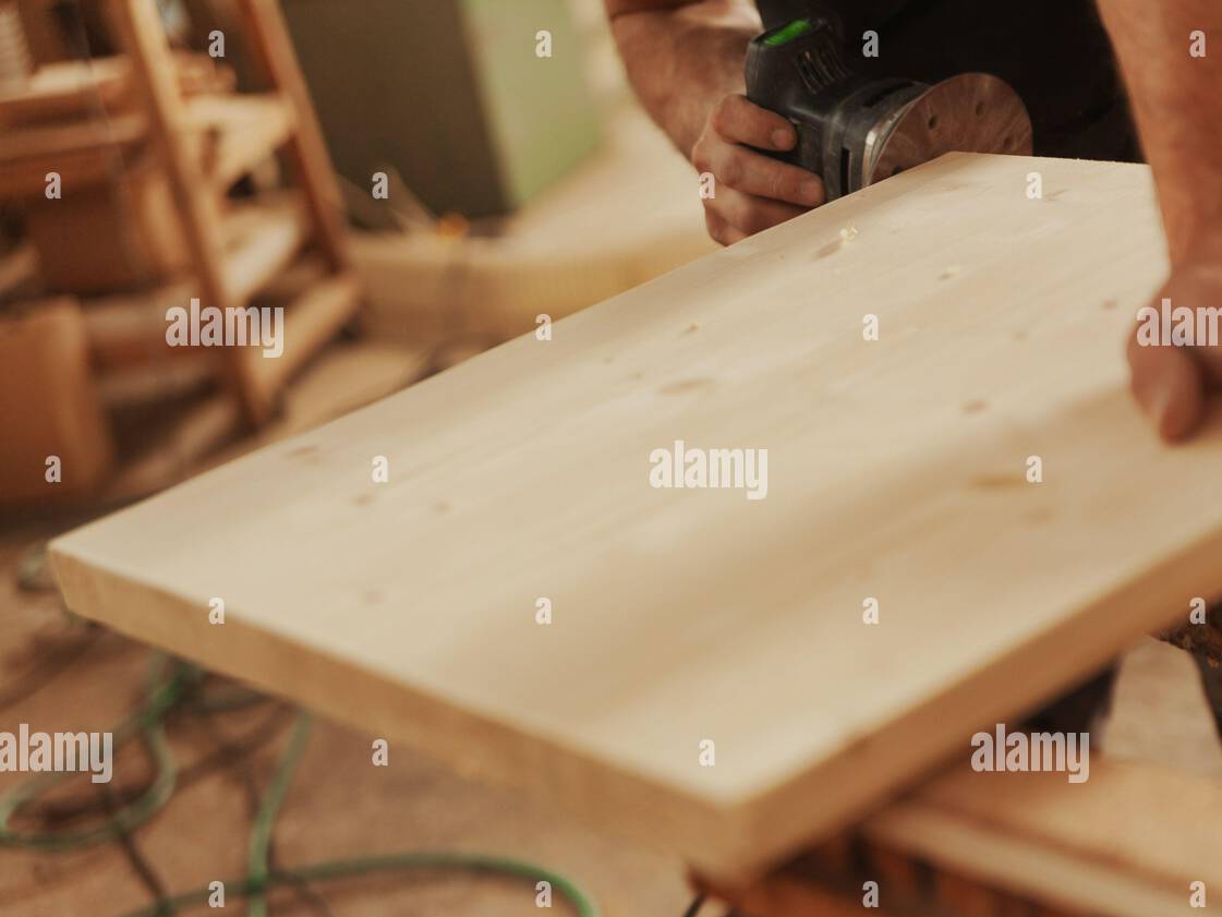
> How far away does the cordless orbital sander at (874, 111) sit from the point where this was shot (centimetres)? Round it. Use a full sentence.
From the lens, the cordless orbital sander at (874, 111) is about 140cm away.
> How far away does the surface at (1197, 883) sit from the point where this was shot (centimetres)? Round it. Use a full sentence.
From the lens, the surface at (1197, 883) is about 95cm away.
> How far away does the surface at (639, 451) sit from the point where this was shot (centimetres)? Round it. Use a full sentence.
From the lens, the surface at (639, 451) is about 111cm away.
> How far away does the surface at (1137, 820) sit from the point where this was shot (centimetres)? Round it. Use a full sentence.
From the lens, the surface at (1137, 820) is about 98cm away.
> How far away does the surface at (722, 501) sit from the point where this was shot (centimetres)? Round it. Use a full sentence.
From the lens, the surface at (722, 501) is about 106cm away.
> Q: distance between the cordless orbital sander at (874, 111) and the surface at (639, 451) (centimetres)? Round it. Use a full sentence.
The Euclidean distance from the cordless orbital sander at (874, 111) to the surface at (639, 451) measures 39cm.
